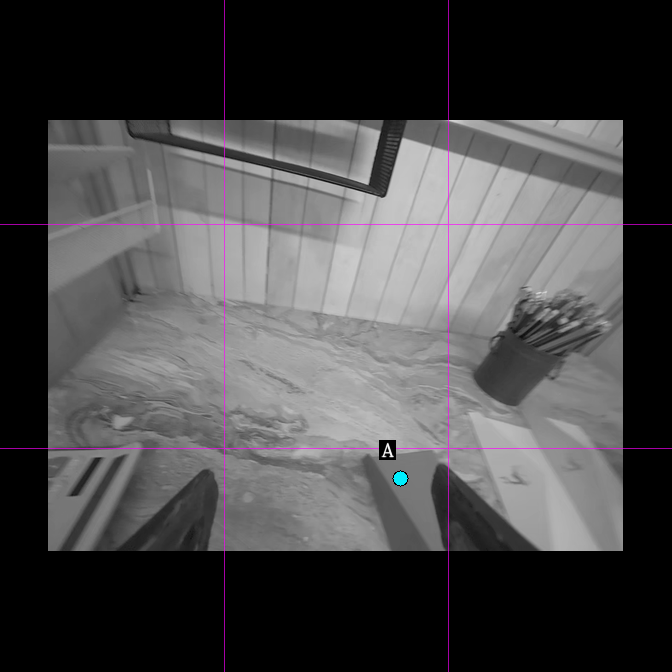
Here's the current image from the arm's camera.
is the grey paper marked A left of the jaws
No.
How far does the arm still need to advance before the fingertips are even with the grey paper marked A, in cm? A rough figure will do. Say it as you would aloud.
Twelve centimetres.
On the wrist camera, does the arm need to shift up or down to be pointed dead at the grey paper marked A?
Down.
